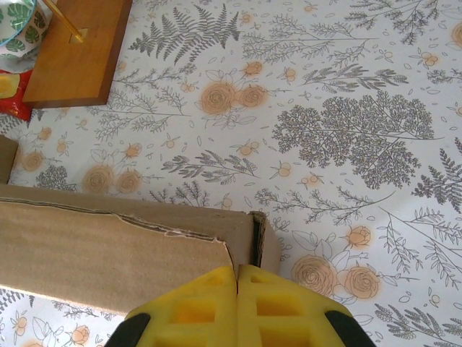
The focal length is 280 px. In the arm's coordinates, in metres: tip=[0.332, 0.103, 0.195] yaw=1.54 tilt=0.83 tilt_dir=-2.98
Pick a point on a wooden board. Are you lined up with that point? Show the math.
Wooden board: at (73, 74)
Where the gripper would land, going straight down: (275, 281)
Error right in the image ≈ -0.248 m
Error up in the image ≈ 0.261 m
Image right, in the arm's axes = (cos(yaw), sin(yaw)) = (cos(1.54), sin(1.54)) = (0.031, 1.000)
Image up, in the arm's axes = (-sin(yaw), cos(yaw)) = (-1.000, 0.031)
Move = error right × image right + error up × image up = -0.248 × (0.031, 1.000) + 0.261 × (-1.000, 0.031) = (-0.269, -0.240) m
Target = tip + move = (0.332, 0.103) + (-0.269, -0.240) = (0.063, -0.137) m
Length of the move = √((-0.269)² + (-0.240)²) = 0.361 m
Lined up (within 0.02 m)? 0.361 ≥ 0.02, so no
